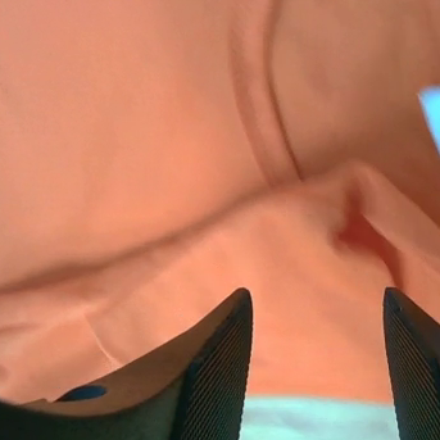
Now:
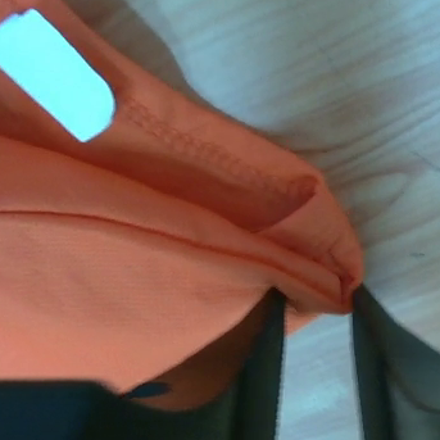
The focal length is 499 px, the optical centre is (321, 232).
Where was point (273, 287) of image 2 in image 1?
moved
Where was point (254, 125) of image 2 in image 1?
out of view
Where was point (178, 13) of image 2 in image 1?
out of view
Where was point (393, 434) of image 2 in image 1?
on the gripper
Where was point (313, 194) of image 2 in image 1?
out of view
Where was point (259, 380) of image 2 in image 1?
on the gripper
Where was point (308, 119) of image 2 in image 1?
out of view
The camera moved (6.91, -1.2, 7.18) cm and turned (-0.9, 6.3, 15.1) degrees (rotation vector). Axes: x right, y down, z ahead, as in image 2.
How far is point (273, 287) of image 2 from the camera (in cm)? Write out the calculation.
Same point in image 1: it moved, so can't triangulate
Depth ≈ 13.7 cm
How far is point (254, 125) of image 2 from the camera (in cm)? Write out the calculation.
Same point in image 1: out of view, so can't triangulate
Depth ≈ 12.2 cm
